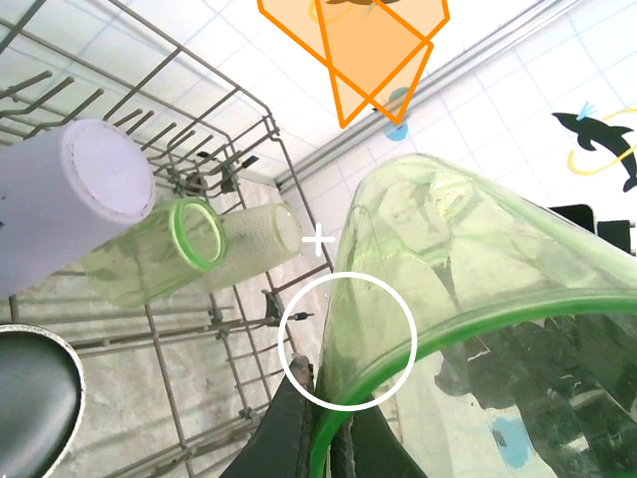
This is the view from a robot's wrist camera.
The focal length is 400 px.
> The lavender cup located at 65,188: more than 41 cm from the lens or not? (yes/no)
No
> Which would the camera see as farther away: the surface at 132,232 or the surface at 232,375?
The surface at 232,375
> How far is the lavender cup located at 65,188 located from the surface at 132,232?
~11.7 cm
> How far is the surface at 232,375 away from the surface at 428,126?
~59.9 cm
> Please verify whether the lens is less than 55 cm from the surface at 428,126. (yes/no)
No
